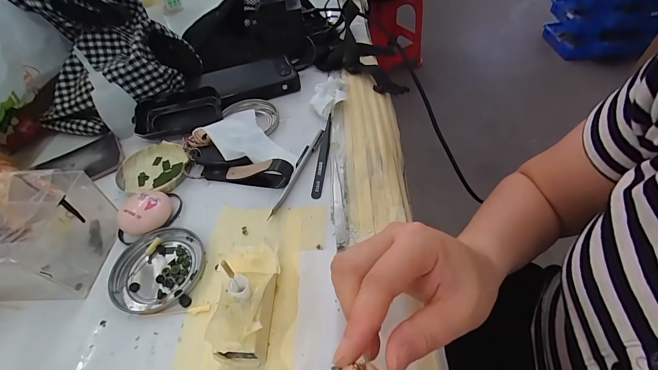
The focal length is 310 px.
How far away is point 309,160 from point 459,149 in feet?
4.540

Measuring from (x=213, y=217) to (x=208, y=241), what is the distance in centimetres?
2.8

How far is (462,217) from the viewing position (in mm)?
1216

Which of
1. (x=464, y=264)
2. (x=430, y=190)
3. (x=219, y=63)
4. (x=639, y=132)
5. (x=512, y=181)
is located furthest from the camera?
(x=430, y=190)

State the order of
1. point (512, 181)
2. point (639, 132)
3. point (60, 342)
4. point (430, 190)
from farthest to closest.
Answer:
point (430, 190) > point (512, 181) > point (60, 342) > point (639, 132)

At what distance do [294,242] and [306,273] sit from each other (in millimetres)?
33

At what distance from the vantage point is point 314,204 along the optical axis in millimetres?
317

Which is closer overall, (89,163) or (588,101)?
(89,163)

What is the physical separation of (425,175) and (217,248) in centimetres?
120.1

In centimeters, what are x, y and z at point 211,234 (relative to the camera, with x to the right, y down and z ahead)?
(-11.5, 4.8, 30.1)

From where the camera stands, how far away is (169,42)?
43.7cm

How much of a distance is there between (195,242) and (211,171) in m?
0.086

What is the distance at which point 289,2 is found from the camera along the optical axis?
0.511m

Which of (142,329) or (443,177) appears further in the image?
(443,177)

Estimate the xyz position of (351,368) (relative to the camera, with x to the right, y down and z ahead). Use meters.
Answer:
(0.011, 0.089, 0.150)

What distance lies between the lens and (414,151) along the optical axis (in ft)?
4.654

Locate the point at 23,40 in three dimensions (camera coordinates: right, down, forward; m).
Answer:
(-0.371, -0.176, 0.375)

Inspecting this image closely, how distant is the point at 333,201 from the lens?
1.020 ft

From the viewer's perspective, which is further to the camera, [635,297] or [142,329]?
[142,329]

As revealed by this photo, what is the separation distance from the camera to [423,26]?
6.315 feet

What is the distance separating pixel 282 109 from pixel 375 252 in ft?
0.963

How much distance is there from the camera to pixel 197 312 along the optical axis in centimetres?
25.1

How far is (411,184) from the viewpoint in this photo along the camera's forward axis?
4.383 feet
